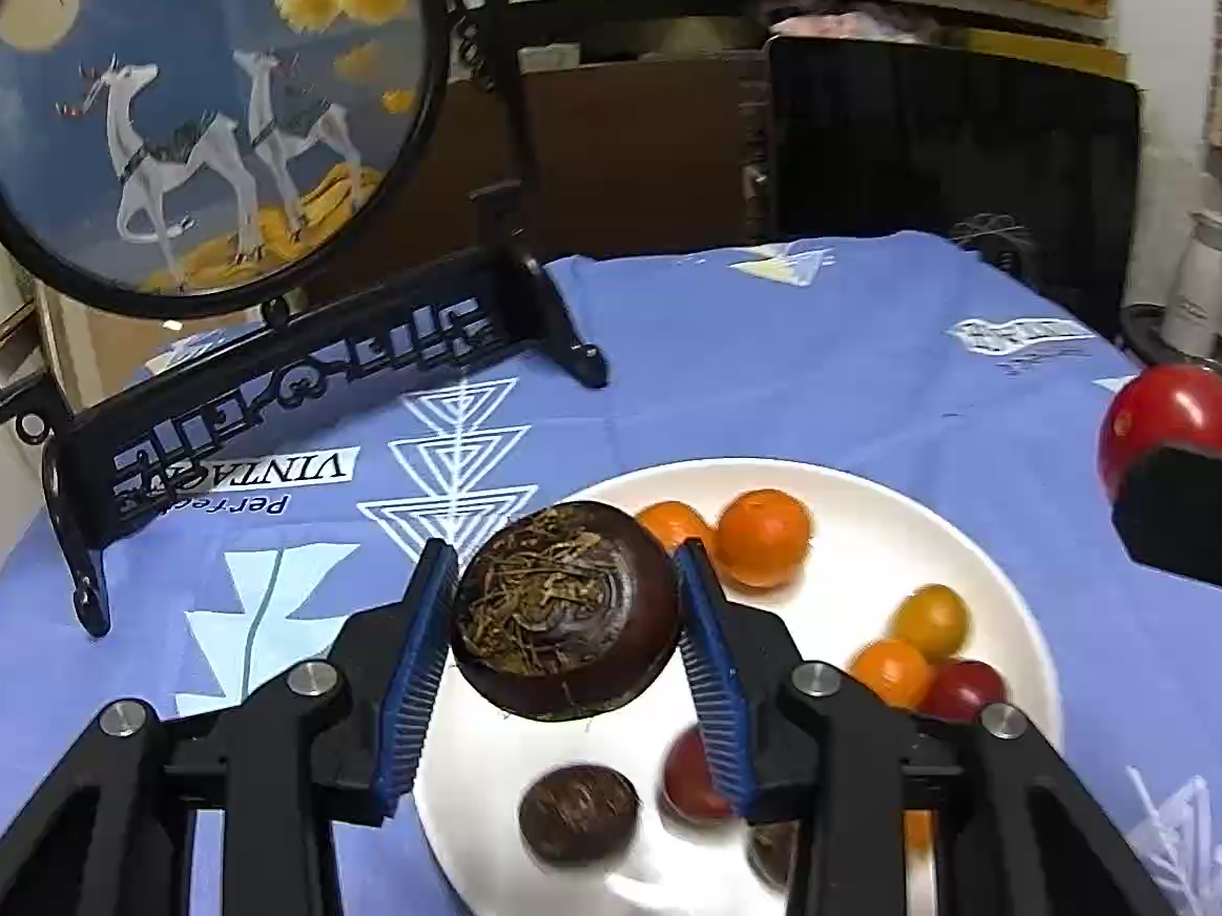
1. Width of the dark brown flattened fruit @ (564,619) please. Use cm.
3.9 cm
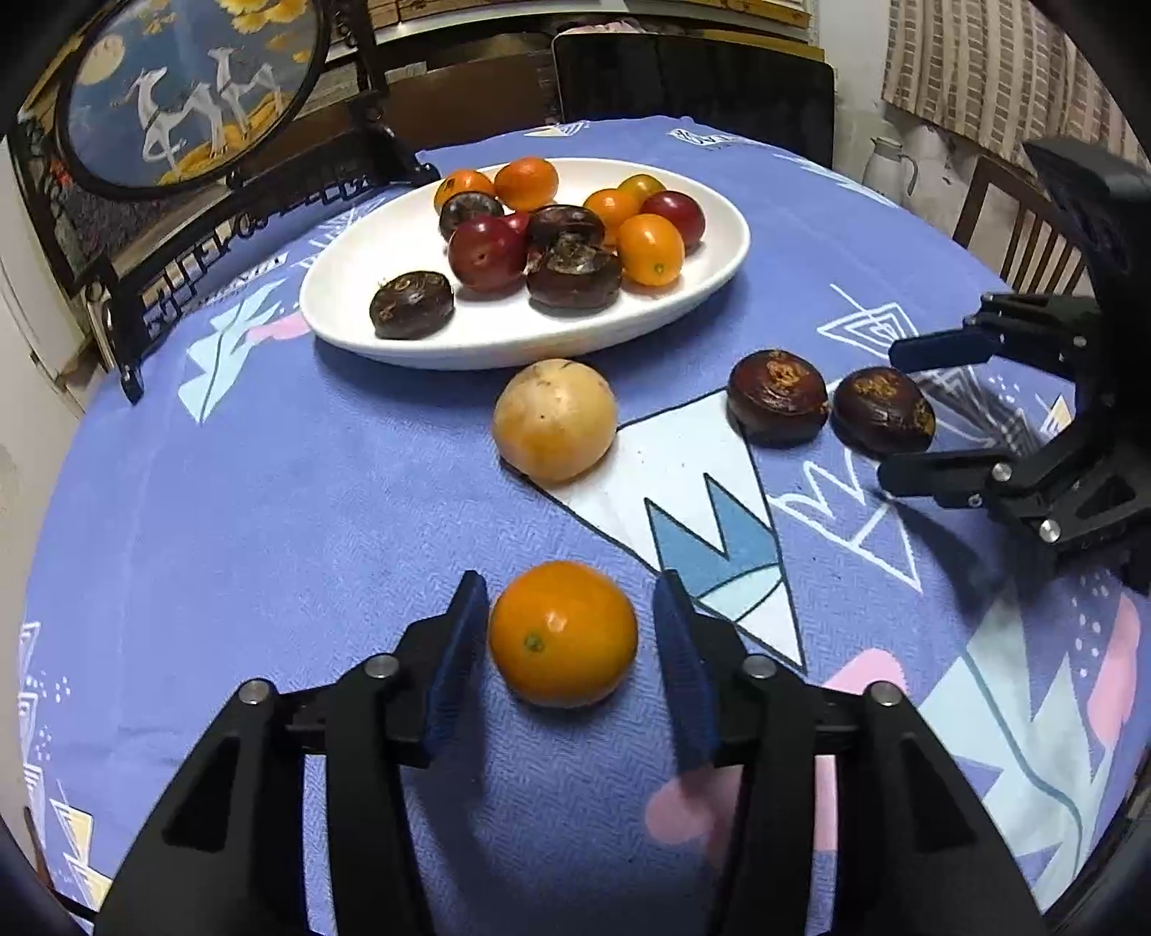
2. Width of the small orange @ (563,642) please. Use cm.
3.5 cm
